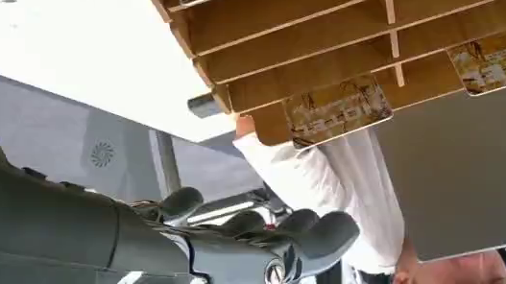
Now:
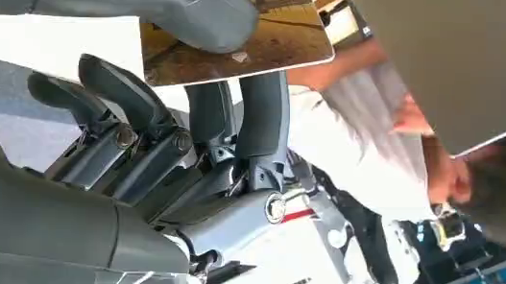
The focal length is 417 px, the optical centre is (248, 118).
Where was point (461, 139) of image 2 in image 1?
[435, 248]
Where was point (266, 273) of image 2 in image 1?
hidden
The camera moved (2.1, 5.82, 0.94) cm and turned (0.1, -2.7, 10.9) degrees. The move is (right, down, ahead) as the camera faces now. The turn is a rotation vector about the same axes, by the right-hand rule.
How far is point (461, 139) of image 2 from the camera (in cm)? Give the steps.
Match in image 1: (435, 248)
Lens distortion: small
With the camera's turn undone = (435, 248) rotated by (-0.1, 2.7, -10.9) degrees = (481, 211)
Disparity in y = 211 - 139 = 72 px
Pixels from centre = 211 - 118 = 93 px
Depth = (focal length × move down - pixels from centre × move ahead) / disparity = (417 × 5.82 - 93 × 0.94) / 72 = (2426.94 - 87.42) / 72 = 2339.52 / 72 = 32.5 cm
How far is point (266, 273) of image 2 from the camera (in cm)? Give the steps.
Match in image 1: hidden, so can't triangulate
Depth by eye ≈ 622.6 cm
